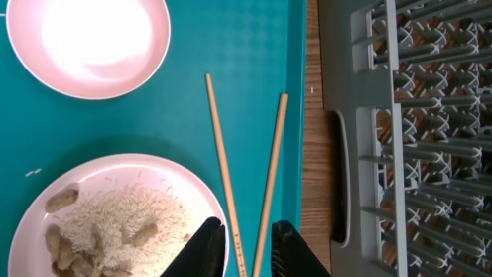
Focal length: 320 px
Q: How much should the hand move in the plane perpendicular to the gripper's axis to point right at the empty pale-pink round bowl seen at <87, 22>?
A: Left by 5.7 inches, up by 1.0 inches.
Q: What's the straight-line gap from fingertip to the round white plate seen at <120, 165>?
A: ~9.3 inches.
Q: Distance the end effector must still advance to draw even with the empty pale-pink round bowl seen at <87, 22>?
A: ~8.8 inches.
